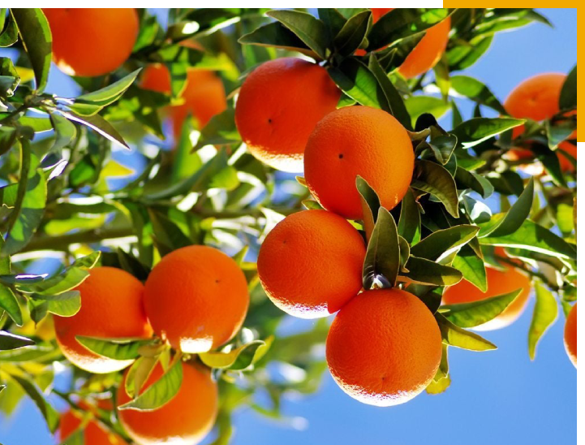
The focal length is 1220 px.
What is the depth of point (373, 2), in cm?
94.1
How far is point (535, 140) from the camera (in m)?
1.004
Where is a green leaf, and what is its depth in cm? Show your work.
Location: (534, 240)
Edge pixels: (481, 238), (574, 248)
Size in pixels = √((574 − 481)² + (248 − 238)²) = 94 px
Physical size ≈ 6.8 cm
Depth = focal length × physical size / size in pixels = 1220 × 6.8 / 94 = 88.3 cm
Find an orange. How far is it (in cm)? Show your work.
Location: (384, 347)
Edge pixels: (357, 399), (411, 294)
Size in pixels = √((411 − 357)² + (399 − 294)²) = 118 px
Physical size ≈ 7.1 cm
Depth = focal length × physical size / size in pixels = 1220 × 7.1 / 118 = 73.4 cm
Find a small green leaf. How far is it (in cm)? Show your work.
Location: (35, 41)
Edge pixels: (27, 8), (44, 88)
Size in pixels = √((44 − 27)² + (88 − 8)²) = 82 px
Physical size ≈ 5.5 cm
Depth = focal length × physical size / size in pixels = 1220 × 5.5 / 82 = 81.8 cm
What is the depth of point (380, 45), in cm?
89.0
